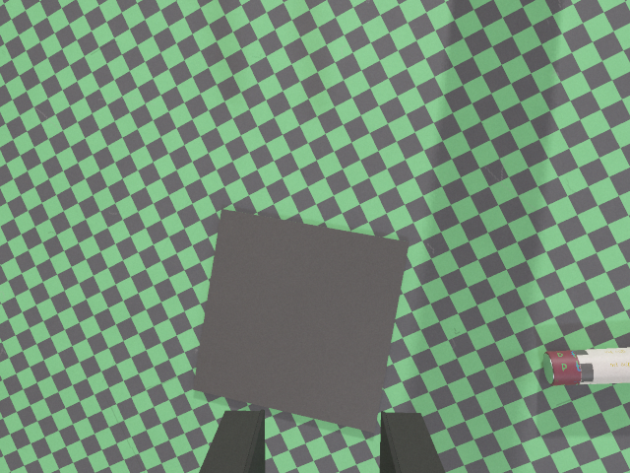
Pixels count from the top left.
finger-to-battery gap: 13.8 cm
alignment offset from the gripper axis to the spot at pixel 143,114: 9.1 cm to the left, 9.7 cm up
remaining stroke from the fingertips to the spot at pixel 51,300: 13.3 cm
the tile lateral position vs fingertips: 1.1 cm to the left
claw tip to the spot at pixel 528,410 distance: 14.0 cm
wrist image vertical delta from the gripper's centerline to the spot at pixel 51,300: 0.2 cm up
